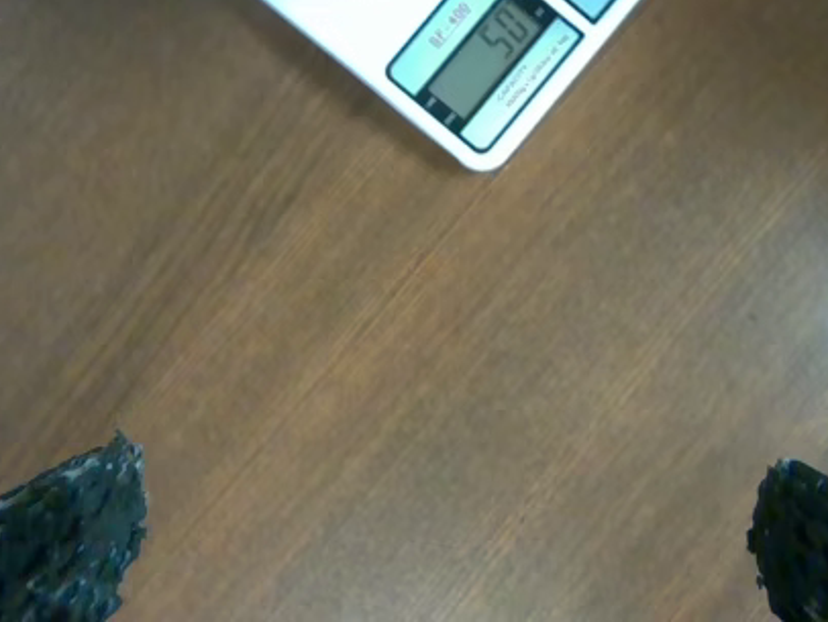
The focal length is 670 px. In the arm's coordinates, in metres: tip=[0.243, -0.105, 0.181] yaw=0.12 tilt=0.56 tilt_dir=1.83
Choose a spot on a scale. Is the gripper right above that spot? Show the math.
Scale: pixel (466, 7)
Going straight down, the gripper lands at: (497, 378)
Gap right in the image ≈ -0.012 m
Gap up in the image ≈ 0.157 m
Image right, in the arm's axes = (cos(yaw), sin(yaw)) = (cos(0.12), sin(0.12)) = (0.993, 0.120)
Image up, in the arm's axes = (-sin(yaw), cos(yaw)) = (-0.120, 0.993)
Move = gap right × image right + gap up × image up = -0.012 × (0.993, 0.120) + 0.157 × (-0.120, 0.993) = (-0.031, 0.154) m
Goal = tip + move = (0.243, -0.105) + (-0.031, 0.154) = (0.212, 0.049) m
Length of the move = √((-0.031)² + 0.154²) = 0.157 m
Lined up (within 0.02 m)? 0.157 ≥ 0.02, so no
